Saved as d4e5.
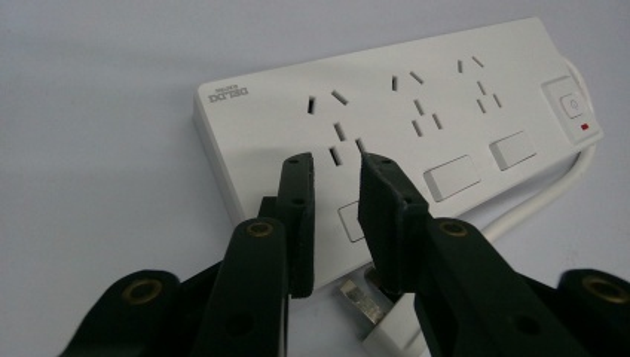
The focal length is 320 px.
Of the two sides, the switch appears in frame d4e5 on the right.
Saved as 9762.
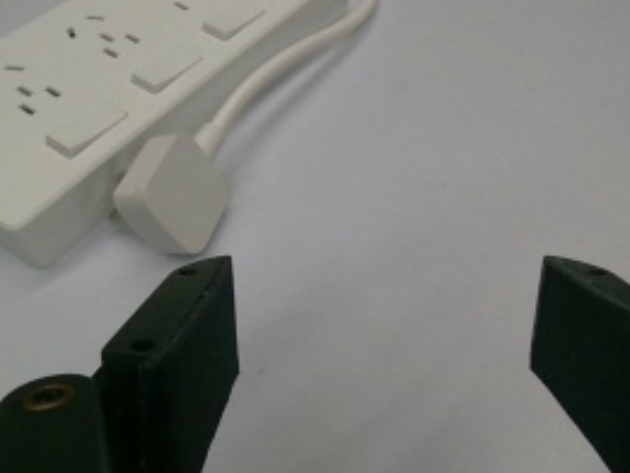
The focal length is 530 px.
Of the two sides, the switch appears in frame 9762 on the left.
